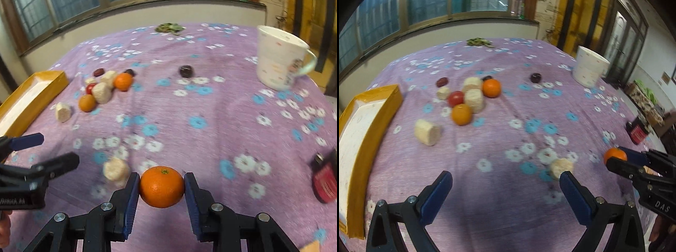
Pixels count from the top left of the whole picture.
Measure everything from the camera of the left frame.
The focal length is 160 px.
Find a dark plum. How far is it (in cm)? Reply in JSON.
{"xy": [186, 71], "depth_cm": 27.2}
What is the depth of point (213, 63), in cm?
30.6
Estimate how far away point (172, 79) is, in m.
0.283
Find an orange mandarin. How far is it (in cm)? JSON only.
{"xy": [162, 187], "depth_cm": 10.3}
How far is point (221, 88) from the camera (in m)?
0.248
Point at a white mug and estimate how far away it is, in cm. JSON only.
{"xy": [281, 60], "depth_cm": 18.0}
